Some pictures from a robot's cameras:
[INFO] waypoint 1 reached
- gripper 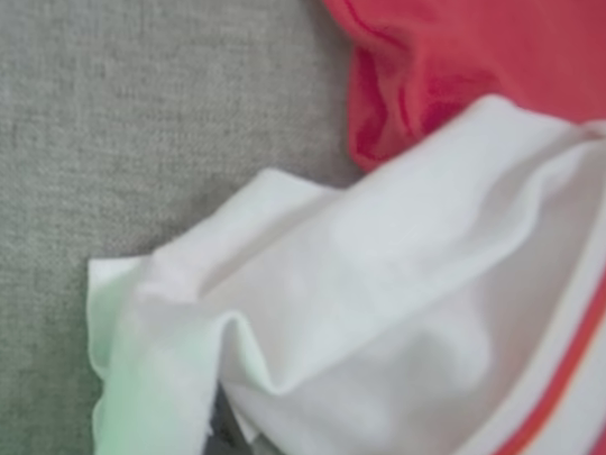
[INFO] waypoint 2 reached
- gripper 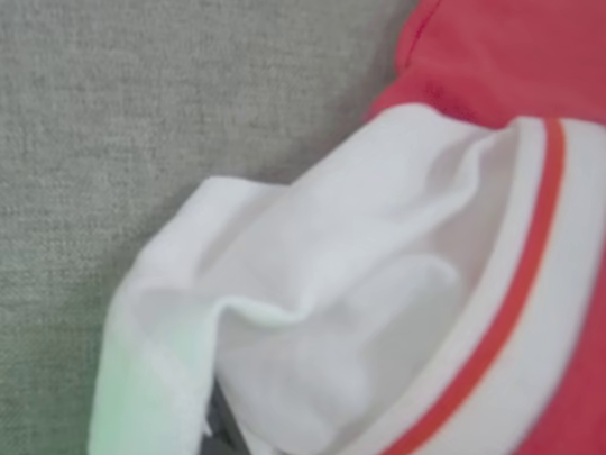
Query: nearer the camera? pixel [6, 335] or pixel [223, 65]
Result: pixel [6, 335]
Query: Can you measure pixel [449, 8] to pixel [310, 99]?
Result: ~5.8 centimeters
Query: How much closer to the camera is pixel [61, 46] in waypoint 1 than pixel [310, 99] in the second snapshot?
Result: 4.9 centimeters
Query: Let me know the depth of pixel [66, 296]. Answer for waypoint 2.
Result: ~9.9 centimeters
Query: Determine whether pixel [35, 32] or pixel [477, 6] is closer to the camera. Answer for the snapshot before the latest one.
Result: pixel [35, 32]
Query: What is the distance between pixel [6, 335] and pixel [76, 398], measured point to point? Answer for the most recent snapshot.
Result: ~1.8 centimeters
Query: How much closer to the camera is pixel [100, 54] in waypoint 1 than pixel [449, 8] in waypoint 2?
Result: 7.6 centimeters
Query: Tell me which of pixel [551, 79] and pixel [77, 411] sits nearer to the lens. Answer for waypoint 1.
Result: pixel [77, 411]
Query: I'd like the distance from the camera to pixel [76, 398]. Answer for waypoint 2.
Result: ~9.3 centimeters
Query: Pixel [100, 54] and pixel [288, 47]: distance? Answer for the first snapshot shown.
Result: ~4.1 centimeters
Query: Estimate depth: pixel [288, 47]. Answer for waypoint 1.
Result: ~12.1 centimeters
